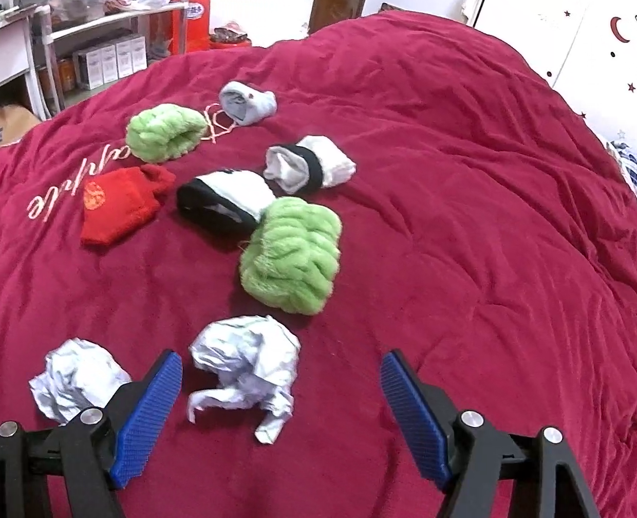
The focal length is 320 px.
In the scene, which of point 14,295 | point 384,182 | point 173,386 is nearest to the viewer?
point 173,386

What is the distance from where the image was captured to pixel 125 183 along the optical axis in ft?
0.761

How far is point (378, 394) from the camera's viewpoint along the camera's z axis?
207mm

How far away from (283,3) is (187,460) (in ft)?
7.305

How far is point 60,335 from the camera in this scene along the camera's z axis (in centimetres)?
16.5

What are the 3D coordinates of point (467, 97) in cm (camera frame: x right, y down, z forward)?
(29.6, -31.0, 50.5)

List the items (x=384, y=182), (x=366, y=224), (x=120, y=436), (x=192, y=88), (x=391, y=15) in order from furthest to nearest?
(x=391, y=15), (x=192, y=88), (x=384, y=182), (x=366, y=224), (x=120, y=436)

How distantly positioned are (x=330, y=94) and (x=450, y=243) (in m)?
0.343

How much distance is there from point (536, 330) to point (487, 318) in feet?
0.255

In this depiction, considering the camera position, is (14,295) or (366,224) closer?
(14,295)

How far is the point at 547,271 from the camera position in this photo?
0.358 m

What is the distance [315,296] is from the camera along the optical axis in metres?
0.214

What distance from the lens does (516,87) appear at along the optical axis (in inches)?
19.64

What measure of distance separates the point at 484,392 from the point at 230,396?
20.8cm

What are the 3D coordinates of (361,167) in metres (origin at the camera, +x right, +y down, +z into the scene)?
(0.052, -0.108, 0.362)

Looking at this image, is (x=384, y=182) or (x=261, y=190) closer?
(x=261, y=190)

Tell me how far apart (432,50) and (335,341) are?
63.4 cm

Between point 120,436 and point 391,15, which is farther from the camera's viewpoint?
point 391,15

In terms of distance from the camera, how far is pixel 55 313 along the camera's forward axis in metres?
0.173

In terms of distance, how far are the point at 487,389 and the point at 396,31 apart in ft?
2.344

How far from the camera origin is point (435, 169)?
0.424 meters

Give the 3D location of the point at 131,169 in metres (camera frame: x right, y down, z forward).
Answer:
(-0.169, -0.084, 0.244)

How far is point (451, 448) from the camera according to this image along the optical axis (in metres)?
0.064
